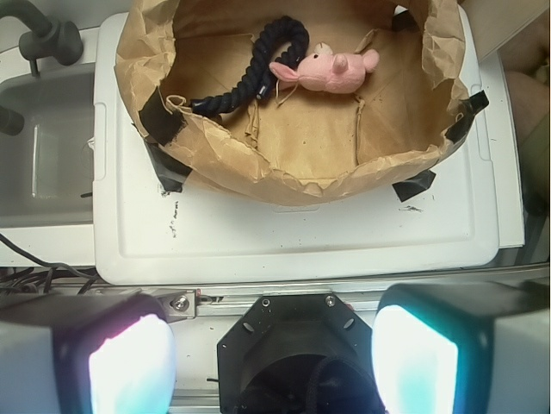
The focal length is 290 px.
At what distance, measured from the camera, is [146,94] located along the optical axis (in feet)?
0.563

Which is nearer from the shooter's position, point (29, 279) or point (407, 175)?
point (407, 175)

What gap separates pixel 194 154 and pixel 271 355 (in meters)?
0.156

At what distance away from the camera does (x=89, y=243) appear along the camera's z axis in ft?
0.970

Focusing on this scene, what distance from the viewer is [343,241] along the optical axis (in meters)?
0.281

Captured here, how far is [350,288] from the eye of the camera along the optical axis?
274 mm

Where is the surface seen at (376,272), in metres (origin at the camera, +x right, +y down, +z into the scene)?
(0.114, 0.061, 0.278)

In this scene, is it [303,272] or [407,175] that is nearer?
[407,175]

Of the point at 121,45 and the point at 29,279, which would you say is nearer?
the point at 121,45

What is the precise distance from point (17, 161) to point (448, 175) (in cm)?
51.7

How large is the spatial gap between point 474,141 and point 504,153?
40mm

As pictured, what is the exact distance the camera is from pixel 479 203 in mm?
278

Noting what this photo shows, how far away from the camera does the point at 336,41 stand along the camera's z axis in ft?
0.962

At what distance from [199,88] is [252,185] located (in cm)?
17.7

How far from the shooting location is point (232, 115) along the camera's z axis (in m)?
0.284

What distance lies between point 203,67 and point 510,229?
366mm

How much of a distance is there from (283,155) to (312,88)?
0.228 feet

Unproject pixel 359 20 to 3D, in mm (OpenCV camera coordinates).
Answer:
(104, -203, 290)

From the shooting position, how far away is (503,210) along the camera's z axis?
28.0 centimetres

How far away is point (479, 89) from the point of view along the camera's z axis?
0.929 ft

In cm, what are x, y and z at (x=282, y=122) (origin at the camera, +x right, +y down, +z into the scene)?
(2.2, -9.0, 29.1)
